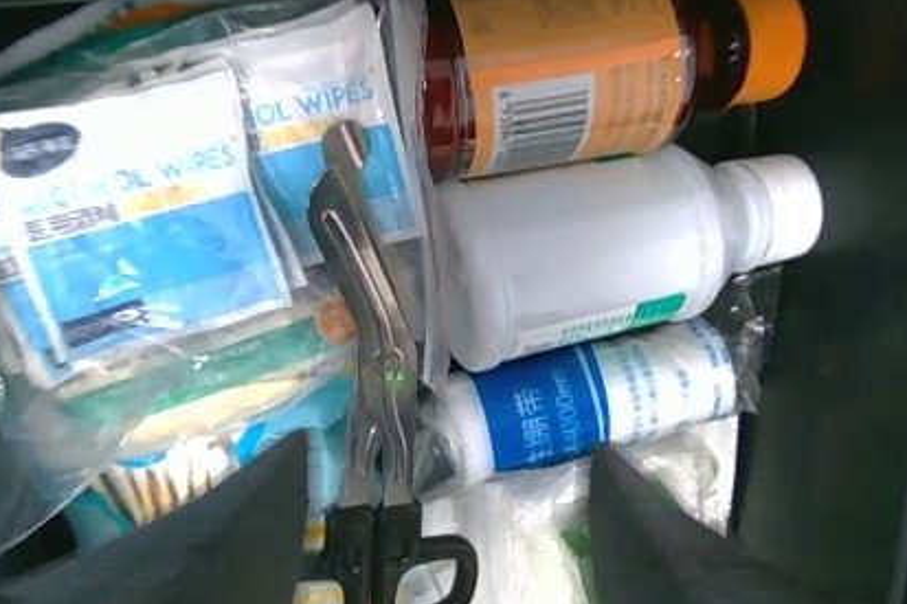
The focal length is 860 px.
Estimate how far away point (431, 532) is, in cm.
24.5
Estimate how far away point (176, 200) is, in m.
0.167
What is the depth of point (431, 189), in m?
0.185
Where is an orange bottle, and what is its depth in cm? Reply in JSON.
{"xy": [556, 64], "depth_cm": 17.4}
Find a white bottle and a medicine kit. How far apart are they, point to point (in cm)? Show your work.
White bottle: at (585, 251), depth ≈ 19.7 cm
Medicine kit: at (244, 266), depth ≈ 17.5 cm
Difference in the image plane ≈ 7.2 cm
Depth difference = 19.7 - 17.5 = 2.2 cm
Straight-line distance = √(difference in the image plane² + depth difference²) = √(7.2² + 2.2²) = 7.5 cm
